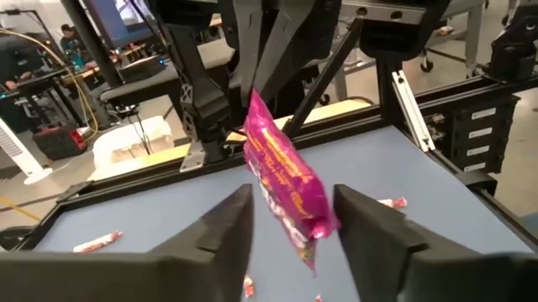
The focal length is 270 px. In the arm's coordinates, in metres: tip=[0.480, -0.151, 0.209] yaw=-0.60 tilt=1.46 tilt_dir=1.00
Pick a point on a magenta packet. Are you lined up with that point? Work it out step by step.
Magenta packet: pixel (294, 194)
Where the gripper would land if lowered vertically: (296, 200)
Offset right in the picture ≈ 0.001 m
Offset up in the picture ≈ -0.004 m
Picture right, in the arm's axes = (cos(yaw), sin(yaw)) = (cos(-0.60), sin(-0.60)) = (0.825, -0.565)
Picture up, in the arm's axes = (-sin(yaw), cos(yaw)) = (0.565, 0.825)
Move = offset right * picture right + offset up * picture up = 0.001 * (0.825, -0.565) + (-0.004) * (0.565, 0.825) = (-0.001, -0.004) m
Target = tip + move = (0.480, -0.151) + (-0.001, -0.004) = (0.479, -0.155) m
Distance to move = sqrt((-0.001)^2 + (-0.004)^2) = 0.004 m
Lined up (within 0.02 m)? 0.004 < 0.02, so yes
